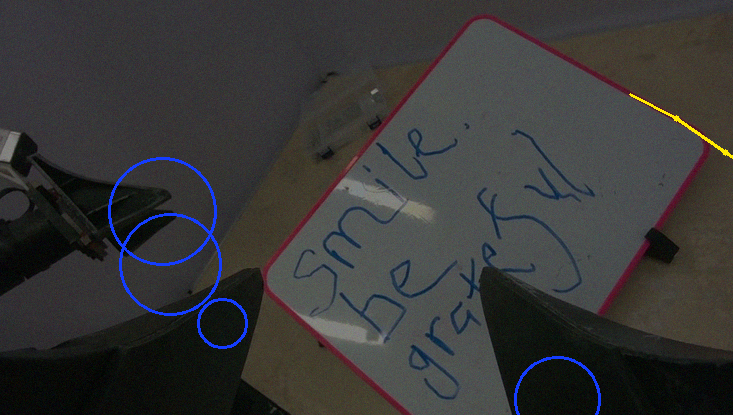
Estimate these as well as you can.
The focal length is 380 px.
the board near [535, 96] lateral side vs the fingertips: Right
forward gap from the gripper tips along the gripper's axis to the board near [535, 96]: 299 mm
